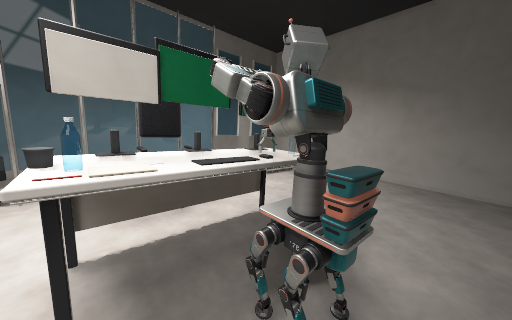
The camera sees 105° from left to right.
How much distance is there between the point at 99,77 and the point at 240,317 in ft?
5.262

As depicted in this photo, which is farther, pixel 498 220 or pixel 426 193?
pixel 426 193

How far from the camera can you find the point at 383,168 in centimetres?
417.2

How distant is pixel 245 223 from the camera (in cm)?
203.2

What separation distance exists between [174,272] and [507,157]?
15.191 ft

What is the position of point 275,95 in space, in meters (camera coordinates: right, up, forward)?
(0.069, 0.229, 0.703)

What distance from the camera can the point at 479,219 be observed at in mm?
2434

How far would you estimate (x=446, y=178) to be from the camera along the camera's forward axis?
3.447m

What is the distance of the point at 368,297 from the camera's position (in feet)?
3.918

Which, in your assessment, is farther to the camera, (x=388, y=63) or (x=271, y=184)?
(x=388, y=63)

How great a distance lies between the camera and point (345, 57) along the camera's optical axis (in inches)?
181.58

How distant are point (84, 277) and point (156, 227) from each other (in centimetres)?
65.2

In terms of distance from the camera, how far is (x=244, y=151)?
76.16 inches

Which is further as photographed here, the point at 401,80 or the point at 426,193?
the point at 401,80

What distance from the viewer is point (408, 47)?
3722 mm

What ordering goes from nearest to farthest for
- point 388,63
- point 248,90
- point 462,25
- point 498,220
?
1. point 248,90
2. point 498,220
3. point 462,25
4. point 388,63

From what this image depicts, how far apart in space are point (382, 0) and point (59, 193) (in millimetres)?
5003

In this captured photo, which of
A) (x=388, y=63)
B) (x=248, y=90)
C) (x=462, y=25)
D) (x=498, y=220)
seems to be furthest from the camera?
(x=388, y=63)

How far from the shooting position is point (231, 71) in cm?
78.1

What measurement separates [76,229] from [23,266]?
394 mm

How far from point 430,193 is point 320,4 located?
3942 millimetres

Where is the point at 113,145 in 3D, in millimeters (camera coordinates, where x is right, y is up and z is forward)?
(-946, 96, 1313)

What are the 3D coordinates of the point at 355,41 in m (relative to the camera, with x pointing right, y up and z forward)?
(2.224, 2.649, 4.423)
